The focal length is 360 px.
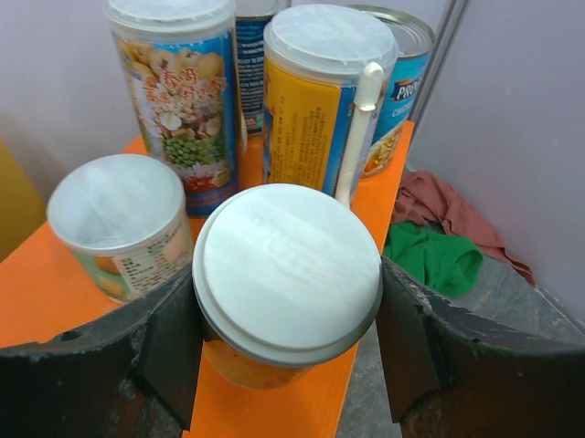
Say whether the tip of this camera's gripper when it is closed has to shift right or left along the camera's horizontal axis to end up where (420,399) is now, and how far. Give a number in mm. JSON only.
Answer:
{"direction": "right", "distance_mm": 32}

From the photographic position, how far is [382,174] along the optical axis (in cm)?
32.0

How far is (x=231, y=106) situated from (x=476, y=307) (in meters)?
0.593

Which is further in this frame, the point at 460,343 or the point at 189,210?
the point at 189,210

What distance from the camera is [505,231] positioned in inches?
29.33

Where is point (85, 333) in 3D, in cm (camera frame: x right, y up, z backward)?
(-4.6, -2.5, -7.6)

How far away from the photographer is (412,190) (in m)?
0.736

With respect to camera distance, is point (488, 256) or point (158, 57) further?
point (488, 256)

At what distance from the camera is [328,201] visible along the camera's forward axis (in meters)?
0.135

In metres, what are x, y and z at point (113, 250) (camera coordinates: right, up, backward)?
(-0.090, -0.016, -0.173)

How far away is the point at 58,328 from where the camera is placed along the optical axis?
210 mm

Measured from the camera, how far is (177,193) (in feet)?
0.643

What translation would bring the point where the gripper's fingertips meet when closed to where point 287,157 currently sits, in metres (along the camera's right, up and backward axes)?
(-0.004, 0.053, -0.050)

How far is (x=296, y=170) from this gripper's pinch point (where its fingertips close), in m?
0.072

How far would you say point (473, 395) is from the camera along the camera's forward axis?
61mm

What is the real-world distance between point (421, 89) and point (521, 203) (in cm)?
31.0

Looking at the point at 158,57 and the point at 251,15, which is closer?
the point at 158,57

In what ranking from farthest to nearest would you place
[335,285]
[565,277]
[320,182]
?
[565,277]
[320,182]
[335,285]

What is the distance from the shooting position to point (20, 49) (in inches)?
14.27

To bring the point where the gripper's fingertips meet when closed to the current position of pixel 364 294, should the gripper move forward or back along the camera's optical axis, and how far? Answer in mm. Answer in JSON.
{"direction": "back", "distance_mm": 31}

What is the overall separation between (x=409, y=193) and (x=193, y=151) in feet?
1.943

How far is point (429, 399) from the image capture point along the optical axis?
82 millimetres

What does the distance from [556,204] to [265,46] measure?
669 mm

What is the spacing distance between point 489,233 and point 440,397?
0.756 metres

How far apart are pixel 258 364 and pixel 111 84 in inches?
16.81

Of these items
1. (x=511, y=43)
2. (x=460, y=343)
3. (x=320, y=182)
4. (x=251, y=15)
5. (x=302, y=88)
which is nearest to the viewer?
(x=460, y=343)

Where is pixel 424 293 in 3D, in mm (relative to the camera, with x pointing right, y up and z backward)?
(36, -22, -102)
